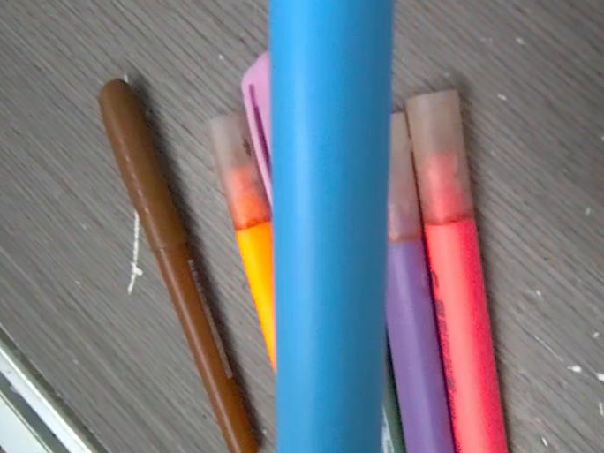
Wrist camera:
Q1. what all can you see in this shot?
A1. there's a big blue cylinder up close, a brown marker, orange, purple and pink highlighters, a light purple cap and a bit of something dark green on a grey wood-look surface.

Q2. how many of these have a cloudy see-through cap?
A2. three of them have cloudy see-through caps.

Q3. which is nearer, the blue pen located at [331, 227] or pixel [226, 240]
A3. The blue pen located at [331, 227].

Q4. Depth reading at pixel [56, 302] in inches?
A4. 10.1 inches.

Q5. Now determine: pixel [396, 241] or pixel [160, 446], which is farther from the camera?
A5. Pixel [160, 446].

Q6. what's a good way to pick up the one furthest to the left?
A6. grip it gently around the middle

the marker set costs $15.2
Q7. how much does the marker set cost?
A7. the marker set costs $15.2.

